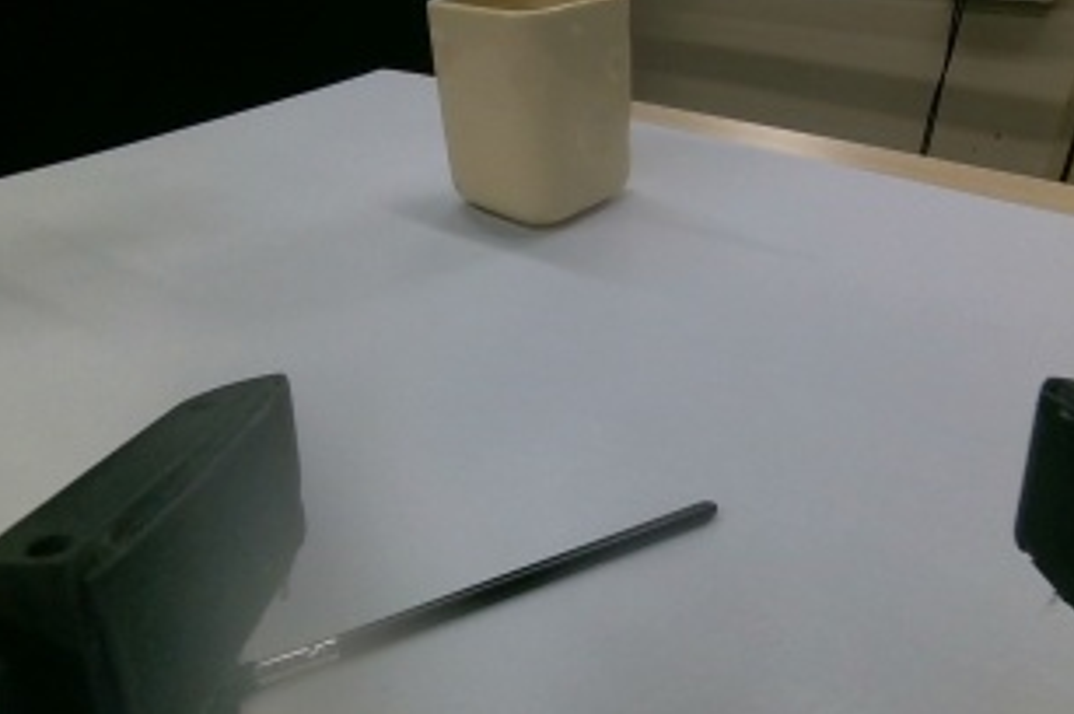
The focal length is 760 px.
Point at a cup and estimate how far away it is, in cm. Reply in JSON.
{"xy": [533, 47], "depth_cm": 34.7}
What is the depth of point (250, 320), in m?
0.339
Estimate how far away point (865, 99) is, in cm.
145.3
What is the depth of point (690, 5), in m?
1.561
